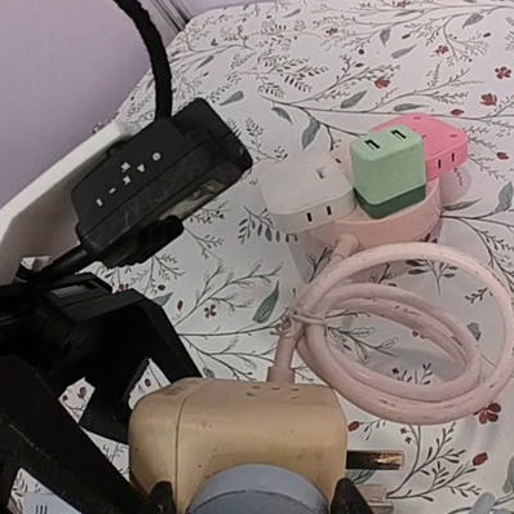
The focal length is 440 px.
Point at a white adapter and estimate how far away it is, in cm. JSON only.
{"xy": [305, 191], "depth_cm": 26.7}
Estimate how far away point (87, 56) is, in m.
0.588
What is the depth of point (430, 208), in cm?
26.9
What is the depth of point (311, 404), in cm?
10.6
